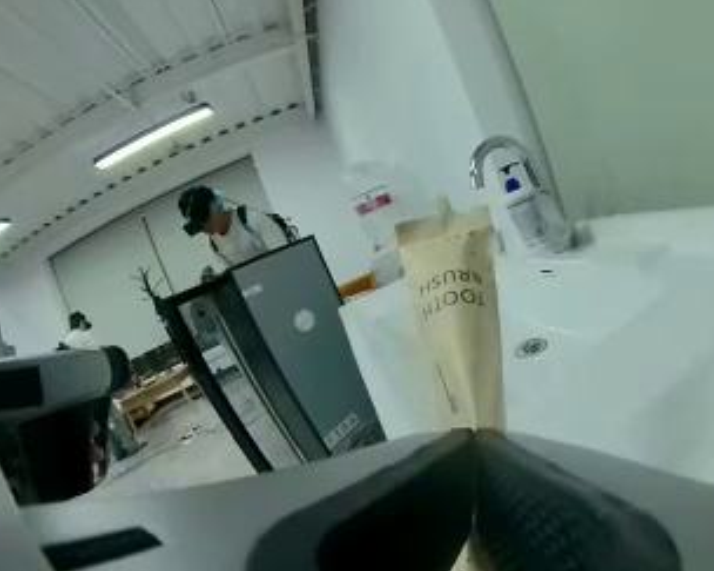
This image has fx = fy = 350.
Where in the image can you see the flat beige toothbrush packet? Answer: x=454, y=318
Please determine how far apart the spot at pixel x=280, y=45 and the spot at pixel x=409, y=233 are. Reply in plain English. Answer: distance from the spot at pixel x=280, y=45 to the spot at pixel x=409, y=233 is roughly 323 centimetres
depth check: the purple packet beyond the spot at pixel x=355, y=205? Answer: I don't see the purple packet anywhere in the frame.
